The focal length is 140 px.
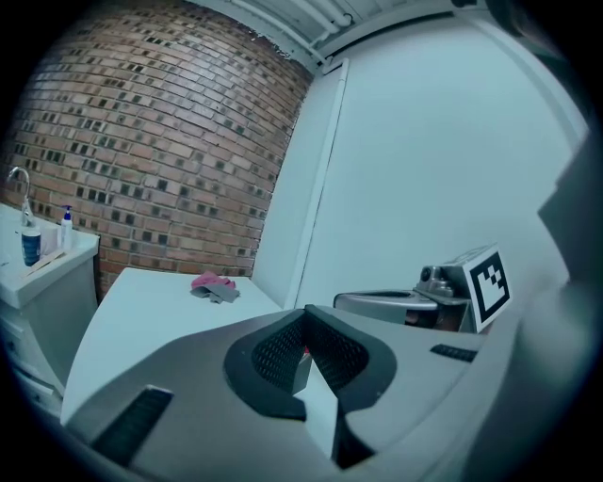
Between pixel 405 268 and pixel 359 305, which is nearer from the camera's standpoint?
pixel 359 305

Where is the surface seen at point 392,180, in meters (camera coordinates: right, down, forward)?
(0.281, -0.190, 0.385)

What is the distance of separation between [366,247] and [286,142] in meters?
0.870

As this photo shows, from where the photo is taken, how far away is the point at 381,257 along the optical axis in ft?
1.237

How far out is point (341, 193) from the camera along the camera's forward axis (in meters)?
0.504

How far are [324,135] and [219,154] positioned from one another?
0.548m

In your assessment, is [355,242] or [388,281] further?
[355,242]

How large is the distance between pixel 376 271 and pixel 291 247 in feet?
1.229

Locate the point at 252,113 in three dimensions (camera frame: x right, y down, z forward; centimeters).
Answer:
(-29.9, -76.0, 65.4)

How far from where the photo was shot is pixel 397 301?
0.115 m

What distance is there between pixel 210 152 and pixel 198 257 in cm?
54.3

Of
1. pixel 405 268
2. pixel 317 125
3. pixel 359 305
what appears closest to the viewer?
pixel 359 305

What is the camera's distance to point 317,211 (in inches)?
22.02

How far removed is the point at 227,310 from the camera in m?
0.420

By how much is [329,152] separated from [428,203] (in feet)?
1.458

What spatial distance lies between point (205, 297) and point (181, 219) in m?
0.400

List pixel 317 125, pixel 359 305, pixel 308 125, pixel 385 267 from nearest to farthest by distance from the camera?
pixel 359 305, pixel 385 267, pixel 317 125, pixel 308 125

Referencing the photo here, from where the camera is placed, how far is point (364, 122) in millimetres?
478

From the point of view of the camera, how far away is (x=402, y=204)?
35.7 cm

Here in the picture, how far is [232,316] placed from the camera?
1.299 ft

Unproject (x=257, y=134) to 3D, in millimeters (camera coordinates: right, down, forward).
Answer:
(-271, -635, 710)

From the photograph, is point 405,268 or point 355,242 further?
point 355,242

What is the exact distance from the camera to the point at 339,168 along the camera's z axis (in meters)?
0.528
